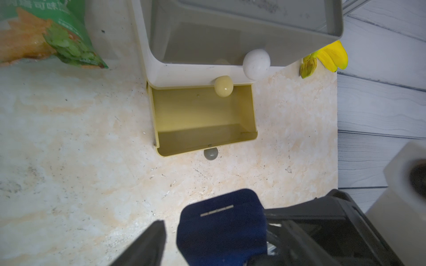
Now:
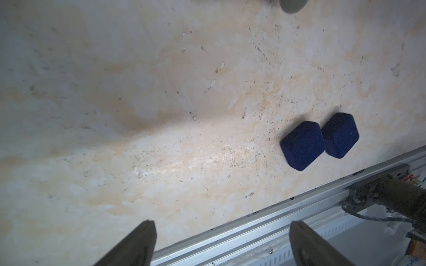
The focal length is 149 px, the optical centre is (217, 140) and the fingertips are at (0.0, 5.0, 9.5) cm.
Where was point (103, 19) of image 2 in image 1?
[106, 168]
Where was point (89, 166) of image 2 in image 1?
[75, 255]
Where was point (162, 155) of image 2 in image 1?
[128, 242]
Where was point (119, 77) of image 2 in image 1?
[109, 197]
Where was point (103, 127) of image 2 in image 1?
[91, 227]
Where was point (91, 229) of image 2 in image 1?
out of view
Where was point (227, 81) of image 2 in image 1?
[177, 190]
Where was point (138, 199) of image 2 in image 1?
out of view
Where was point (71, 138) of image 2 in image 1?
[68, 237]
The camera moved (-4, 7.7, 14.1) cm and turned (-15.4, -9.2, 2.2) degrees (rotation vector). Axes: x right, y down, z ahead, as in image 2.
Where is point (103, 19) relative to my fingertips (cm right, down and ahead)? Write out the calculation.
Same point in image 1: (106, 168)
Lens distortion: small, but non-square pixels can throw off triangulation
Depth by eye ≈ 12.7 cm
Right of the camera ≈ -9.8 cm
Down from the camera ≈ -9.7 cm
From the fingertips = (right, down, depth) − fingertips = (-9.8, -9.7, 12.7) − (0.0, 5.0, 9.5) = (-9.8, -14.7, 3.2) cm
Between the fingers? no
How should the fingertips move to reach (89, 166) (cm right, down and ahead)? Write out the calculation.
Same point in image 1: (75, 255)
Lens distortion: small, but non-square pixels can throw off triangulation
Depth by eye ≈ 15.2 cm
Right of the camera ≈ -13.1 cm
Down from the camera ≈ 2.4 cm
From the fingertips = (right, down, depth) − fingertips = (-13.1, 2.4, 15.2) − (0.0, 5.0, 9.5) = (-13.1, -2.6, 5.7) cm
Between the fingers? no
